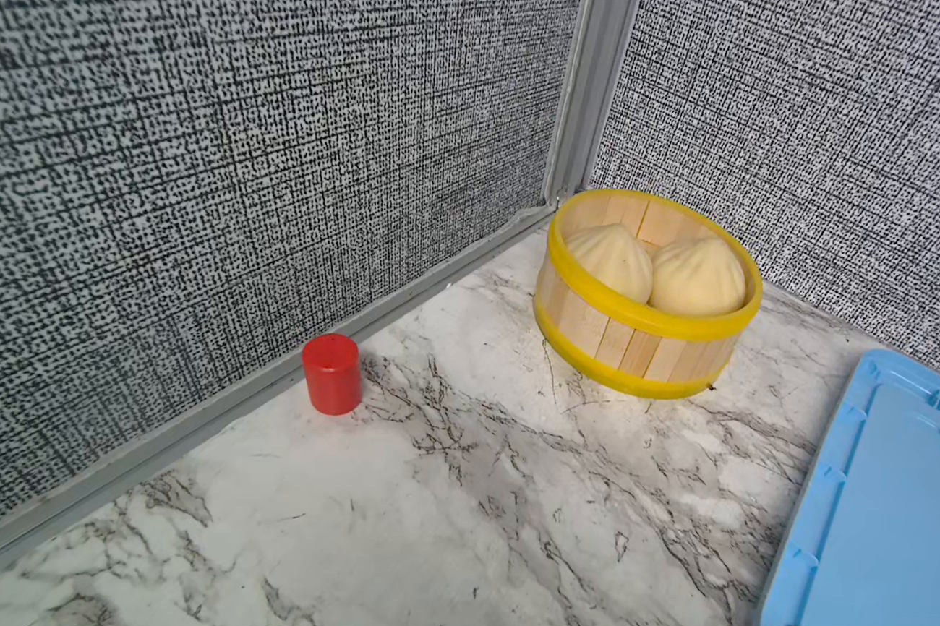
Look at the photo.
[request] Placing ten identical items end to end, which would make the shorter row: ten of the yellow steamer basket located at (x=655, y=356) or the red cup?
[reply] the red cup
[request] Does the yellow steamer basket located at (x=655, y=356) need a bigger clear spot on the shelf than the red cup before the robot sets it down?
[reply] yes
